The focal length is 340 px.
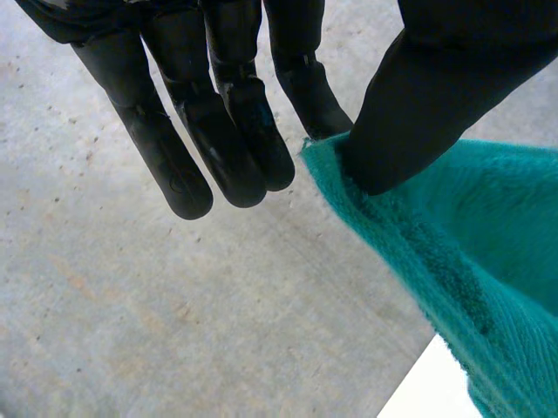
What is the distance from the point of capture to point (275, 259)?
27.66 inches

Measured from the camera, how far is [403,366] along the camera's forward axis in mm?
687

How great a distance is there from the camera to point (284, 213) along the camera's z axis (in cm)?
72.8

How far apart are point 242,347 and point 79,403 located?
0.973 feet

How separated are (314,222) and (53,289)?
52.0 centimetres

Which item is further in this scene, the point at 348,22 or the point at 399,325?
the point at 348,22

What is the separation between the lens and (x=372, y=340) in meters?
0.69

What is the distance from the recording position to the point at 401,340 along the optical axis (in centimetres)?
69.8

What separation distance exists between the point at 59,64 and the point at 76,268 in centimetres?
44.7

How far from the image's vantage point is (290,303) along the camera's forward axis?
68.6 centimetres

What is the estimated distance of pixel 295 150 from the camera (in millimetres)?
762

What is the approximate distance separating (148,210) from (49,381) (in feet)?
1.14

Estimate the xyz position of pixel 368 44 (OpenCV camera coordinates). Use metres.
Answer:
(0.223, -0.422, 0.857)

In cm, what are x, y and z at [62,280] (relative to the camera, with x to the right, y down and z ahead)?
(-40.8, 13.0, 63.7)

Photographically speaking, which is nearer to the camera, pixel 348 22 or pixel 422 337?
pixel 422 337

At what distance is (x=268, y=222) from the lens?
28.29 inches

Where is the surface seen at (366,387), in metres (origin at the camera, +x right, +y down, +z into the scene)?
(0.170, 0.345, 0.668)

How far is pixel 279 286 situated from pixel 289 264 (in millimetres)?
51

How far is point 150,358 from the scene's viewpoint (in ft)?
2.06

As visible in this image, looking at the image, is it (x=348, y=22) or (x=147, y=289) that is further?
(x=348, y=22)

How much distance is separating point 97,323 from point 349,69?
30.72 inches
